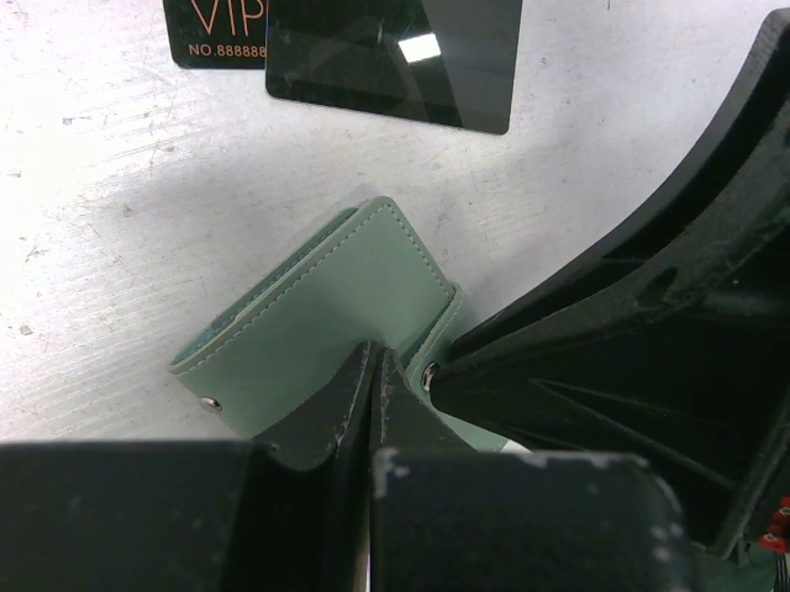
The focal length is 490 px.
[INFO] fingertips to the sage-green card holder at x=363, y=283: 2 cm
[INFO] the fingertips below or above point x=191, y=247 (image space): below
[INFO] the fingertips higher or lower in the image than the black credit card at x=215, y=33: lower
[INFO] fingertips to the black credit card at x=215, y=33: 10 cm
